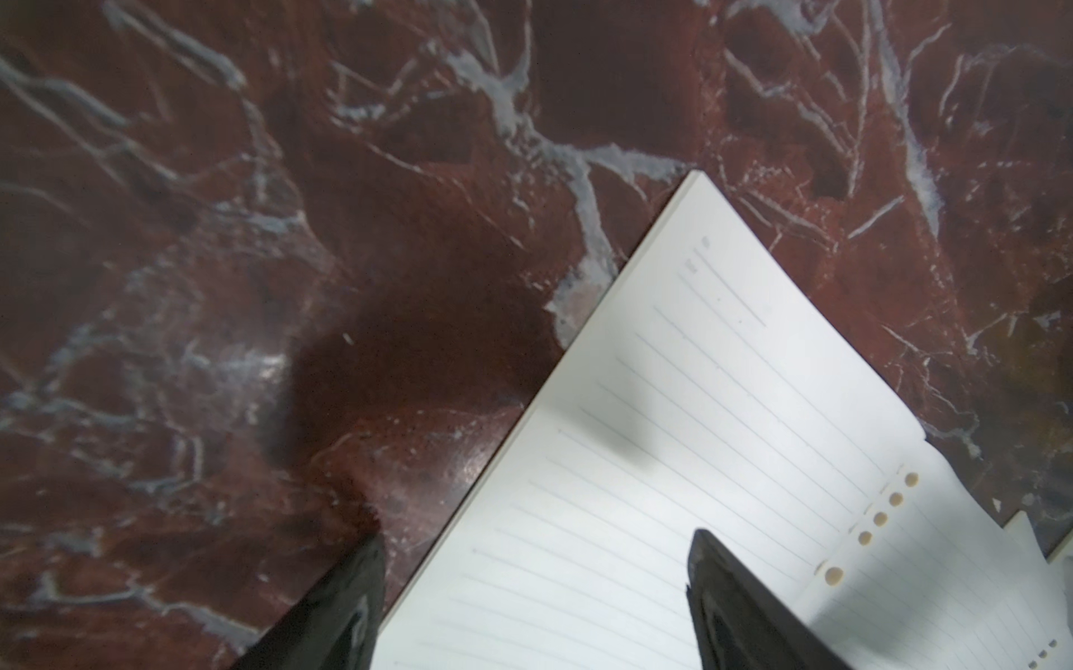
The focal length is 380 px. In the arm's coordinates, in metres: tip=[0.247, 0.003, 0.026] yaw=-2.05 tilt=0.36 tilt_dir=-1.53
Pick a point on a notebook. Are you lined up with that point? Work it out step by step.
Notebook: pixel (710, 412)
Where the gripper would land: (522, 512)
Error right in the image ≈ 0.058 m
Error up in the image ≈ 0.020 m
Image right, in the arm's axes = (cos(yaw), sin(yaw)) = (cos(-2.05), sin(-2.05)) = (-0.461, -0.887)
Image up, in the arm's axes = (-sin(yaw), cos(yaw)) = (0.887, -0.461)
Move = error right · image right + error up · image up = 0.058 · (-0.461, -0.887) + 0.020 · (0.887, -0.461) = (-0.009, -0.061) m
Goal = tip + move = (0.247, 0.003) + (-0.009, -0.061) = (0.238, -0.058) m
Length of the move = √((-0.009)² + (-0.061)²) = 0.062 m
Lined up (within 0.02 m)? 0.062 ≥ 0.02, so no
